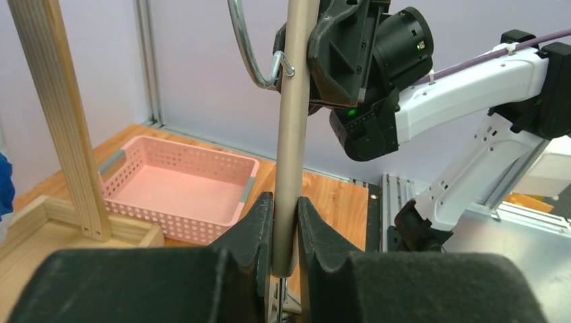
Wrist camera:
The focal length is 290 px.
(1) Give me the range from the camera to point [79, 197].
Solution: Point [79, 197] sits about 45.8 cm away.
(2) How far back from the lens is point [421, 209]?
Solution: Close to 48.9 cm.
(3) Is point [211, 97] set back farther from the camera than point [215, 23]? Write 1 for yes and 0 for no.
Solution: 1
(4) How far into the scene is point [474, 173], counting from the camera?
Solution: Roughly 42.2 cm.
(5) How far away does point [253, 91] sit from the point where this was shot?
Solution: Roughly 81.4 cm from the viewpoint.
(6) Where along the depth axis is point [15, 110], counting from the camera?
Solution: Approximately 53.1 cm.
